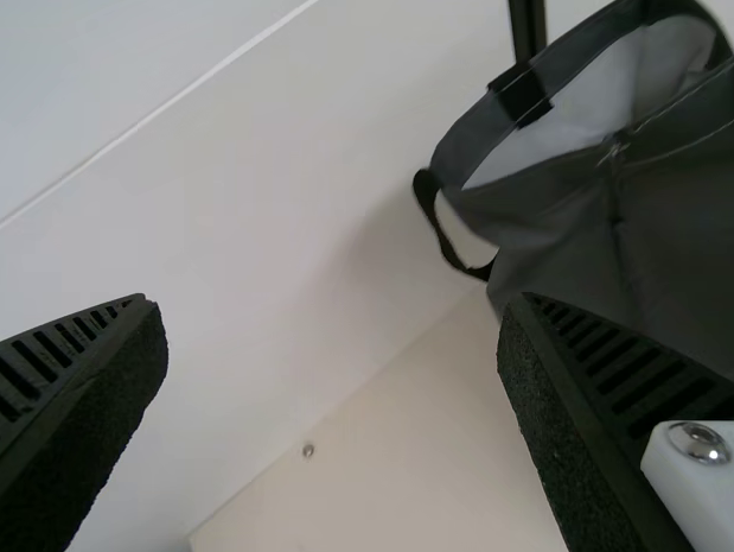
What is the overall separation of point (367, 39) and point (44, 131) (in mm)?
218

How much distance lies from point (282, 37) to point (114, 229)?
0.555 ft

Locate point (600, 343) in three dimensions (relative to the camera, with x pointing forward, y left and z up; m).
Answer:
(0.092, -0.047, -0.013)

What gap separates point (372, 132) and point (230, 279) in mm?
168

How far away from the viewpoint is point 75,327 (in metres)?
0.095

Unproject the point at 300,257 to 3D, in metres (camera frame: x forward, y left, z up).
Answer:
(0.407, 0.058, 0.017)

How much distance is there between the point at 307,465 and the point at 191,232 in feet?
1.063

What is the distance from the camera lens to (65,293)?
1.013 feet

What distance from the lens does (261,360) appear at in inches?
17.67

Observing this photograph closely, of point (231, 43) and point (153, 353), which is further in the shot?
point (231, 43)

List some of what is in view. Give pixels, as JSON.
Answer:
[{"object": "bag", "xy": [579, 214]}]

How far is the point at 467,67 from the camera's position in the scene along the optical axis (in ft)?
1.308

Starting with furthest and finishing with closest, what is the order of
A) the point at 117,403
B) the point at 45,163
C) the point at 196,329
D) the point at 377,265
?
the point at 377,265 > the point at 196,329 > the point at 45,163 > the point at 117,403

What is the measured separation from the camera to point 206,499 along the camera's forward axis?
51.4 cm

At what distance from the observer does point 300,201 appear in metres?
0.375

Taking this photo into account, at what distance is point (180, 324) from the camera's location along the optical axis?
374 mm

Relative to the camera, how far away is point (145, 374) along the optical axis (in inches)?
4.06

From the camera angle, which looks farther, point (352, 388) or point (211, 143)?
point (352, 388)
